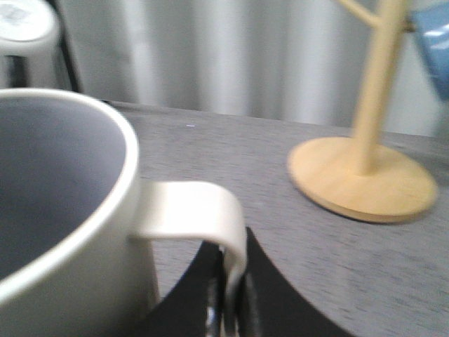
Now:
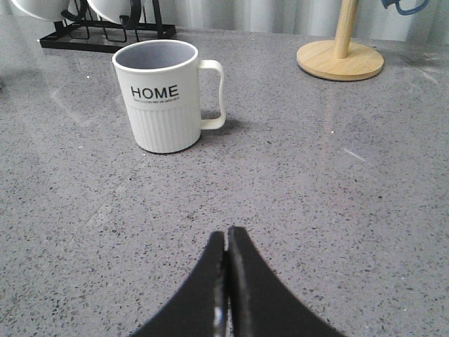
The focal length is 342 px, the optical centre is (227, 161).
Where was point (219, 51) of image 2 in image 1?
[171, 147]
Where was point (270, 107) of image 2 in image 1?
hidden
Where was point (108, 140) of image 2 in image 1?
out of view
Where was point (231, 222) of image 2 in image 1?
out of view
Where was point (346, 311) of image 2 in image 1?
out of view
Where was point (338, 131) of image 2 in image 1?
out of view
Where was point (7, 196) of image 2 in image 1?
out of view
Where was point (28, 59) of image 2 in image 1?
out of view
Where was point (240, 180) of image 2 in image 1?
out of view
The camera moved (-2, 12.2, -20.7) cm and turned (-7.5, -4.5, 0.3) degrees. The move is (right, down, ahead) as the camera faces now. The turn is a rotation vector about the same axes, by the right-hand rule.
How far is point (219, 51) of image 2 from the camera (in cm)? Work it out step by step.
In image 1: (171, 147)
Lens distortion: small
Without the rotation = (171, 147) rotated by (7.5, 4.5, -0.3) degrees = (198, 102)
Parallax in y = 102 - 51 = 51 px
Pixels from centre = 102 - 161 = -59 px
Depth = (focal length * move down - pixels from centre * move ahead) / parallax = (342 * 12.2 - (-59) * (-20.7)) / 51 = (4172.4 - 1221.3) / 51 = 2951.1 / 51 = 57.9 cm
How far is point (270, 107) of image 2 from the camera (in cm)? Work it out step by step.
In image 1: hidden, so can't triangulate
Estimated depth ~ 42.9 cm
